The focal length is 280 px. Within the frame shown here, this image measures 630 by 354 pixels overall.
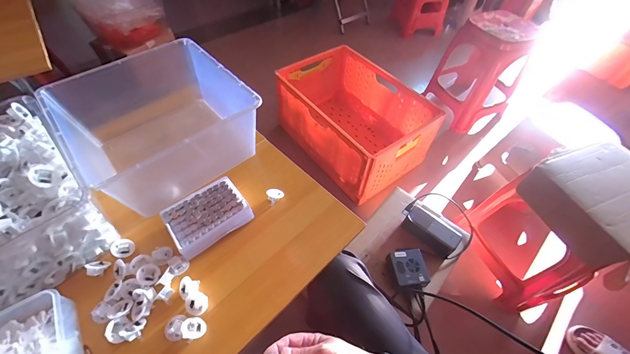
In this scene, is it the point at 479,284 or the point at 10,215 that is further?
the point at 479,284

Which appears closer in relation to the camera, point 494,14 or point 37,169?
point 37,169

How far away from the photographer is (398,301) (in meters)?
0.600

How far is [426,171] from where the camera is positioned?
1.191m

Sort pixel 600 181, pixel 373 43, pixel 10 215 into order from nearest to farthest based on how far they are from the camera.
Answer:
pixel 10 215
pixel 600 181
pixel 373 43

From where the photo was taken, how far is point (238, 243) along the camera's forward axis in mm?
491

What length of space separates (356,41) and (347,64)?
63.4 centimetres

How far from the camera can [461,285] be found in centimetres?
88.3

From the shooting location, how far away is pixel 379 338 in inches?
16.60

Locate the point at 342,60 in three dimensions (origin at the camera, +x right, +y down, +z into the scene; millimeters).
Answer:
(120, -506, 1202)

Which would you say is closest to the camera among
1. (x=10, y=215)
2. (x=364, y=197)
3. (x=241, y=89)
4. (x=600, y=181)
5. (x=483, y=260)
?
(x=10, y=215)

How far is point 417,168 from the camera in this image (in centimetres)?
118.8

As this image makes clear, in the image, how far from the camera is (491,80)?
113.5cm

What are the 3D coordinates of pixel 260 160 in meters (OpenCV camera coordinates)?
(-0.123, -0.037, 0.618)

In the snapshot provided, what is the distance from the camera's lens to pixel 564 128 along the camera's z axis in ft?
3.339

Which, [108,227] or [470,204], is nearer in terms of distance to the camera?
[108,227]

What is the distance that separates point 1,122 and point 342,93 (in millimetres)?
1104

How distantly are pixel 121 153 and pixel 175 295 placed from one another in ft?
1.160

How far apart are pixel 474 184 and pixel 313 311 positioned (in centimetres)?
88.4

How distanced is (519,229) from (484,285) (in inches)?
10.53

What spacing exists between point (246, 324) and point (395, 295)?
0.333 metres

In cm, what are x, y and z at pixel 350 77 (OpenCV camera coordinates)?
(15.8, -44.3, 122.8)

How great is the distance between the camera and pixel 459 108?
121.8cm
